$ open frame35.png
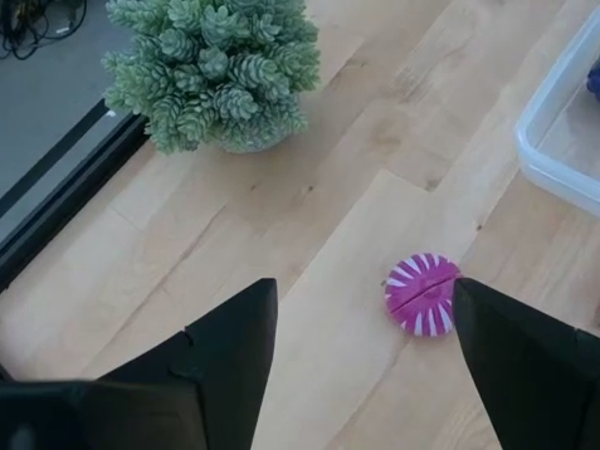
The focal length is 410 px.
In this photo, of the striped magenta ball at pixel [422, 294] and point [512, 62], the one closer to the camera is the striped magenta ball at pixel [422, 294].
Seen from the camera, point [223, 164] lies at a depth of 369 mm.
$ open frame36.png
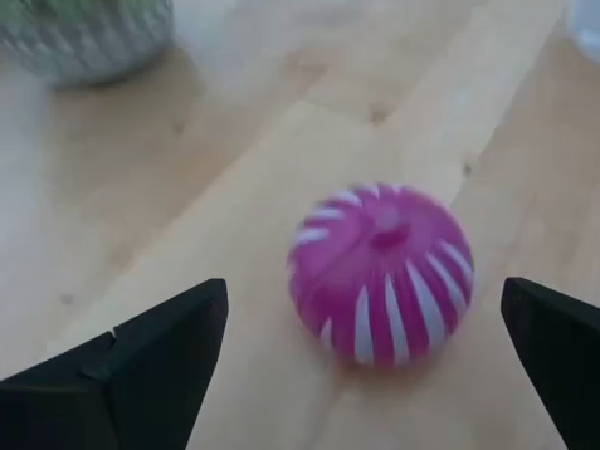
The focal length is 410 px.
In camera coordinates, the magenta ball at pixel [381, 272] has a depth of 103 mm.
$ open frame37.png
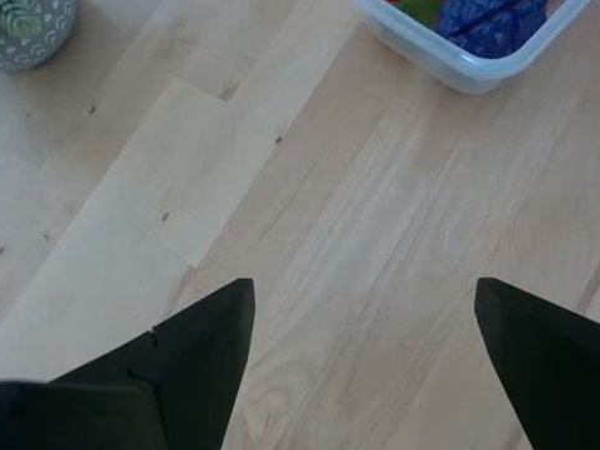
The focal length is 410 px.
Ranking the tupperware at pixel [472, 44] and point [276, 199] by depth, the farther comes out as point [276, 199].
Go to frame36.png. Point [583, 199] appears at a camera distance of 153 mm.
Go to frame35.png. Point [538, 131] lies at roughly 319 mm from the camera.
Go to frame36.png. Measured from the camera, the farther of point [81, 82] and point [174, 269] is point [81, 82].
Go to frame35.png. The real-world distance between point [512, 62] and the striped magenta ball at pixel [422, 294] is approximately 243 mm.
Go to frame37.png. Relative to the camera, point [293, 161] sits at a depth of 246 mm.
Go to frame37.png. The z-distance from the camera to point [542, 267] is 201 mm.
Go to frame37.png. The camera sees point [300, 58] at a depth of 262 mm.
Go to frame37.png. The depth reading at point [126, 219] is 264 mm.
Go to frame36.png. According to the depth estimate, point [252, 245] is 159 mm from the camera.
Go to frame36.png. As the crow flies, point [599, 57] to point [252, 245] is 207 mm.
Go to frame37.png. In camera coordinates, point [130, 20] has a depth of 301 mm.
